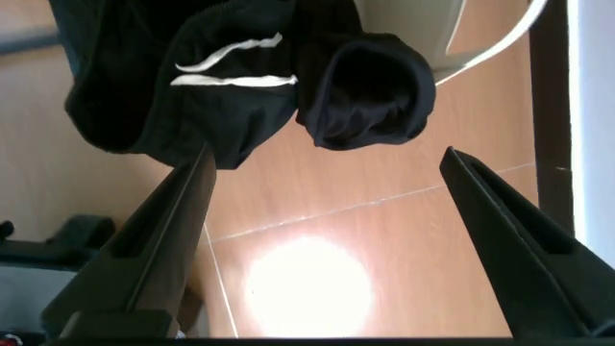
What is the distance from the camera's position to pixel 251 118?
13.10 inches

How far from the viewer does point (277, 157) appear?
694 millimetres

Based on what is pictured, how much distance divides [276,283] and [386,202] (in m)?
0.320

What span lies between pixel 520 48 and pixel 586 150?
10.61 inches

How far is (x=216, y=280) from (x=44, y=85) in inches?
21.01

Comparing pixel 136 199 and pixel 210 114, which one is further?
pixel 136 199

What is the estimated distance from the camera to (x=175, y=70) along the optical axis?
11.44 inches

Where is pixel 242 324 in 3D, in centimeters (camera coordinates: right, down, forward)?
(-15.2, 35.6, 73.0)

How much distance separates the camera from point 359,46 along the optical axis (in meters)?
0.320

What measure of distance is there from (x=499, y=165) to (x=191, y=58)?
74.7 centimetres

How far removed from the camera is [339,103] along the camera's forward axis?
338 mm

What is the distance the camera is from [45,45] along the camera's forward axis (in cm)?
60.6

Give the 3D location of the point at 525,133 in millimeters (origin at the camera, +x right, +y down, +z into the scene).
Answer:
(529, -96, 759)

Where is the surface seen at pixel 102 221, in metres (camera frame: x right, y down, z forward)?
(-0.424, 0.101, 0.642)

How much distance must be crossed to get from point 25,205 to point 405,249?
841 mm

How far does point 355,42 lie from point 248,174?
43.6 centimetres

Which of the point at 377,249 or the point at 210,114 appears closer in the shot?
the point at 210,114

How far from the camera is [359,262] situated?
746 millimetres

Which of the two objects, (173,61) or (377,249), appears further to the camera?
(377,249)

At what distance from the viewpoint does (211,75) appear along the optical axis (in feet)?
1.015

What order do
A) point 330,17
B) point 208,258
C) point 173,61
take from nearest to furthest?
point 173,61 < point 330,17 < point 208,258

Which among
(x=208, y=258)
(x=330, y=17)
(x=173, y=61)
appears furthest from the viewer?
(x=208, y=258)

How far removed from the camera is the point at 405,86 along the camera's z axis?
1.103 feet
